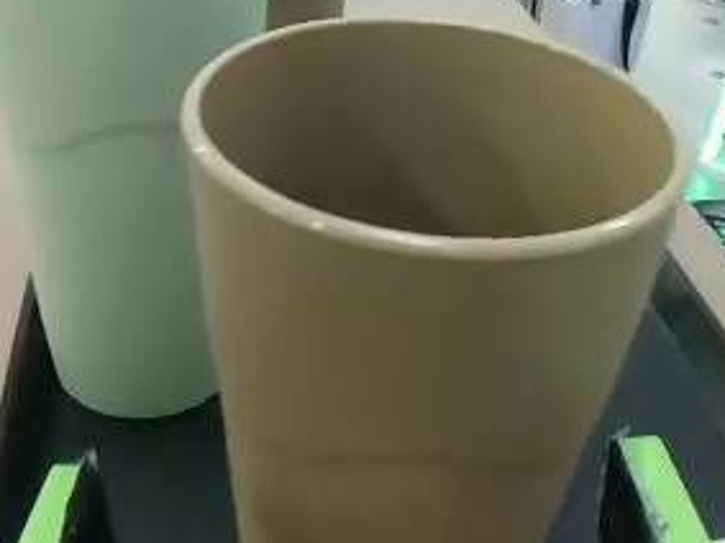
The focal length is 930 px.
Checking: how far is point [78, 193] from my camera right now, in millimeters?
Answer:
244 millimeters
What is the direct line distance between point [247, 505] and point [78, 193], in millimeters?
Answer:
104 millimeters
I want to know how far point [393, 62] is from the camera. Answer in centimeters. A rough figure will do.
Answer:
19 centimeters
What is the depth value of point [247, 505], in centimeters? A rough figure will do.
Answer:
19 centimeters
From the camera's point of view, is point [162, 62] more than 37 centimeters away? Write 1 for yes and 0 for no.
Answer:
0
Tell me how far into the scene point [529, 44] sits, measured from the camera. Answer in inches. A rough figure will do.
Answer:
7 inches
